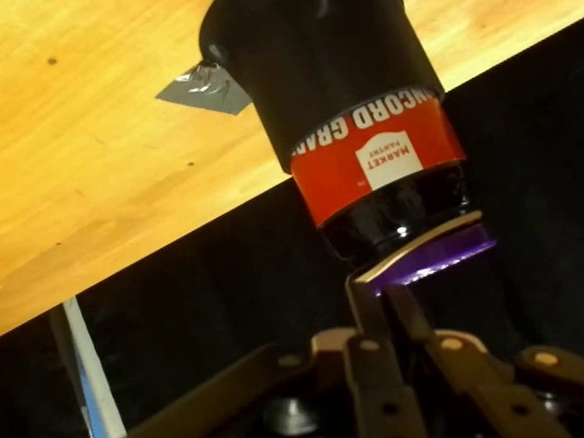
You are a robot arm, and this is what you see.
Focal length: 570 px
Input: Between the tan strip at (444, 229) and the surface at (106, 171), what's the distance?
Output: roughly 22.6 cm
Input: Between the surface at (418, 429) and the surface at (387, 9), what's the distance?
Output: roughly 20.3 cm
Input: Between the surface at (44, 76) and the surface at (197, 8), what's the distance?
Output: roughly 7.1 cm
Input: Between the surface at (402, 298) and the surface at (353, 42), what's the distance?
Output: roughly 12.2 cm
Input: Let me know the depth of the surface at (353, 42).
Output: Depth: 23.7 cm.
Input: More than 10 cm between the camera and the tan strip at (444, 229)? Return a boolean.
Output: true
